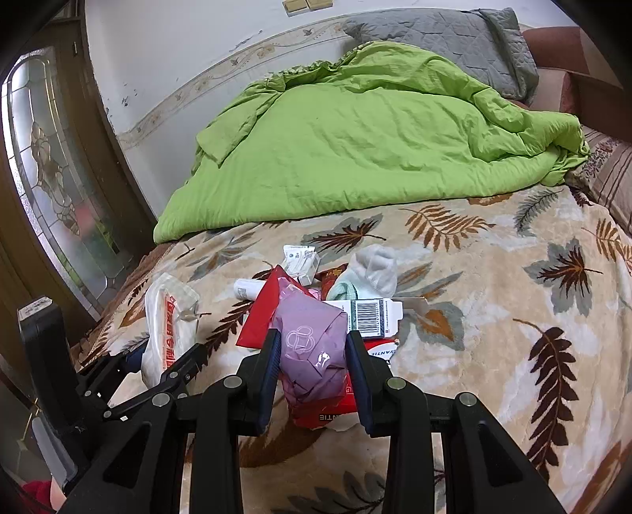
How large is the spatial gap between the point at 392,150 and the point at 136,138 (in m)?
1.198

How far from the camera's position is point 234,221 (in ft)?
1.844

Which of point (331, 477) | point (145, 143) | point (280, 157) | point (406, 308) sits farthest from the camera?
point (145, 143)

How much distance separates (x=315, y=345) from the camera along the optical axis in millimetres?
114

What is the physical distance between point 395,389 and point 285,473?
148 millimetres

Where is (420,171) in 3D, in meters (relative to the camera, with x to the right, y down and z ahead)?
(0.228, -0.213, 0.438)

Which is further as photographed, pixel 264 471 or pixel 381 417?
pixel 264 471

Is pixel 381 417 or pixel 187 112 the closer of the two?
pixel 381 417

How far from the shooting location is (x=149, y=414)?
5.5 cm

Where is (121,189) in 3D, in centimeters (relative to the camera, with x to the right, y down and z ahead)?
(-90.3, -39.8, 83.6)

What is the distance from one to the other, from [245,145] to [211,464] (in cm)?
65.5

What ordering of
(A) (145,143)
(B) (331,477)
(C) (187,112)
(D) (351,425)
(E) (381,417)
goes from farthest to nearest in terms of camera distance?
(A) (145,143) > (C) (187,112) > (D) (351,425) > (B) (331,477) > (E) (381,417)

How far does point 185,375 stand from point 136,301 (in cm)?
43.0

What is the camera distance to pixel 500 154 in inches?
14.98

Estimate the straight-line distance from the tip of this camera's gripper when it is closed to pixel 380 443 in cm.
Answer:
10.9

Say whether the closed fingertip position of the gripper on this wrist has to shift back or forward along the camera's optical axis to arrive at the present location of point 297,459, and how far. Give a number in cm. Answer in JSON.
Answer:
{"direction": "forward", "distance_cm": 2.4}

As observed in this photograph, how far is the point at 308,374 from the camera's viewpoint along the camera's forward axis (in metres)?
0.111

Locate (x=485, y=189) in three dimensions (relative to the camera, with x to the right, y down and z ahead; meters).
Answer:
(0.346, -0.167, 0.372)

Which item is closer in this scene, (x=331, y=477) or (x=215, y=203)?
(x=331, y=477)

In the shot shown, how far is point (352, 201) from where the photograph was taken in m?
0.466

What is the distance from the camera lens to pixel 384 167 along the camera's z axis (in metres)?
0.481

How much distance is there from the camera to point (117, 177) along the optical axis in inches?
31.80

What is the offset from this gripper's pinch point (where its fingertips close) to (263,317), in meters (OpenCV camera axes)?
(-0.029, -0.011, 0.010)

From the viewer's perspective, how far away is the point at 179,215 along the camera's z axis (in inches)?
23.82

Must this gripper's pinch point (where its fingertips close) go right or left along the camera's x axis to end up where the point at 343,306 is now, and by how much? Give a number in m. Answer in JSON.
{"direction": "right", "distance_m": 0.027}

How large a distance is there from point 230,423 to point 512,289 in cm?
29.5

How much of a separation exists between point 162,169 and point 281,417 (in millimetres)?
1229
